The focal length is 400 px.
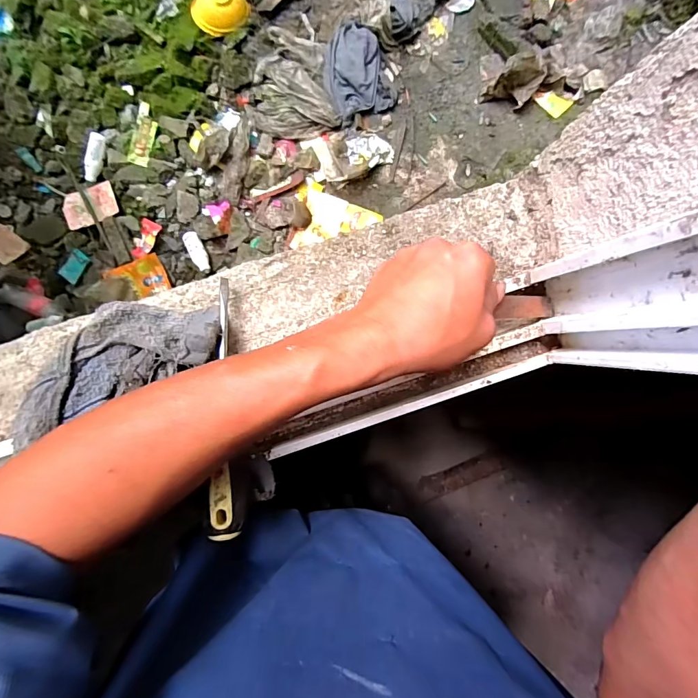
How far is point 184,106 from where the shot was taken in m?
1.24

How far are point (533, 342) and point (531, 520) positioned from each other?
4.194ft

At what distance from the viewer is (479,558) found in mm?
1349

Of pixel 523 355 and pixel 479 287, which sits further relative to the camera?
pixel 523 355

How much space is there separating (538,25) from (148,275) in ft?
4.78

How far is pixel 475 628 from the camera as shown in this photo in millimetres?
283

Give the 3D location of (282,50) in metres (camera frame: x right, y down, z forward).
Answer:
(-0.207, -0.938, 1.252)

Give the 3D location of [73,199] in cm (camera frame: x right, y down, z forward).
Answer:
(-85.9, -46.5, 125.2)

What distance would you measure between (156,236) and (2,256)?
1.654 feet

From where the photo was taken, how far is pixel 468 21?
1.27 m

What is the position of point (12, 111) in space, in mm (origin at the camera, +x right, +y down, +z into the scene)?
(-1057, -745, 1266)

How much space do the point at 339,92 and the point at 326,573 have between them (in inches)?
53.22

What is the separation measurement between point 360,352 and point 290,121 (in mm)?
1283

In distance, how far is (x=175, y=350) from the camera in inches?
11.95

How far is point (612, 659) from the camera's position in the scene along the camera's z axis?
253 millimetres

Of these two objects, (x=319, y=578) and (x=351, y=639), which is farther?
(x=319, y=578)

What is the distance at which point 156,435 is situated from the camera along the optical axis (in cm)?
19.7

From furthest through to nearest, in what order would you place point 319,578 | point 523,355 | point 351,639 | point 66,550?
point 523,355
point 319,578
point 351,639
point 66,550

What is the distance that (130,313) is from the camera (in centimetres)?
29.9

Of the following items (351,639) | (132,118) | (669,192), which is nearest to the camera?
(669,192)

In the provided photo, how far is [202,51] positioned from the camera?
4.075ft

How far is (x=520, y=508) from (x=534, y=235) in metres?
1.28

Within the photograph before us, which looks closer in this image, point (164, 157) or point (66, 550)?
point (66, 550)
